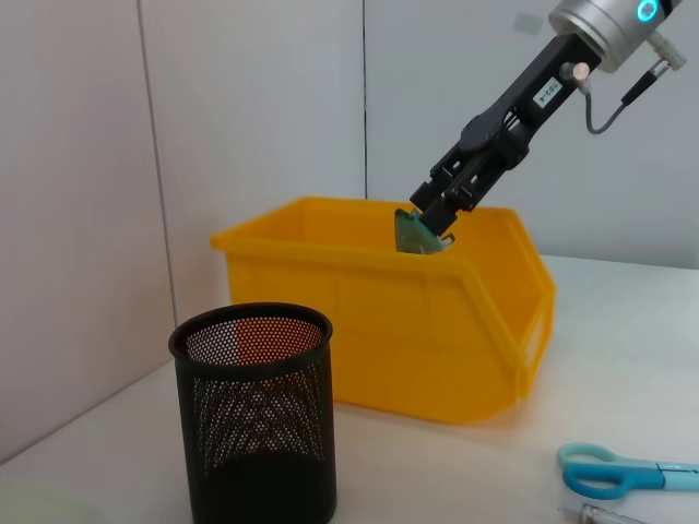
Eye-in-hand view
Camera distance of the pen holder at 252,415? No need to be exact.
about 313 millimeters
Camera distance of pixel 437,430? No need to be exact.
about 435 millimeters
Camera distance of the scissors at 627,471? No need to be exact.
about 373 millimeters
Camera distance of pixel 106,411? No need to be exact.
about 471 millimeters
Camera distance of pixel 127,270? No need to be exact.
about 488 millimeters
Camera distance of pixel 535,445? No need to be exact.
about 416 millimeters
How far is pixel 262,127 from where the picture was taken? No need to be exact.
about 630 millimeters
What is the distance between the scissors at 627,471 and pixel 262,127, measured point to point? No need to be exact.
about 425 millimeters
